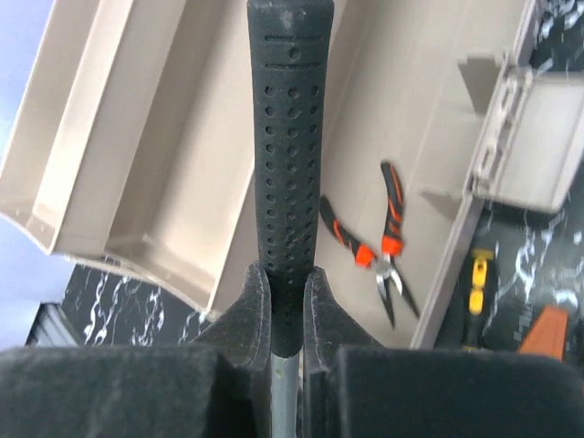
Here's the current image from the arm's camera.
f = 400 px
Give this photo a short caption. Gripping a dimpled black handle above a workbench
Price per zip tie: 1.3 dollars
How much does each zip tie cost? Each zip tie costs 1.3 dollars.
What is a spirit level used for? A spirit level is used to check whether a surface is perfectly horizontal or vertical.
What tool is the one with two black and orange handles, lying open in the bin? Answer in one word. Pliers
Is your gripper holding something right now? Yes, it is.
What distance separates pixel (238, 102) from the camera (cm)? 38.0 cm.
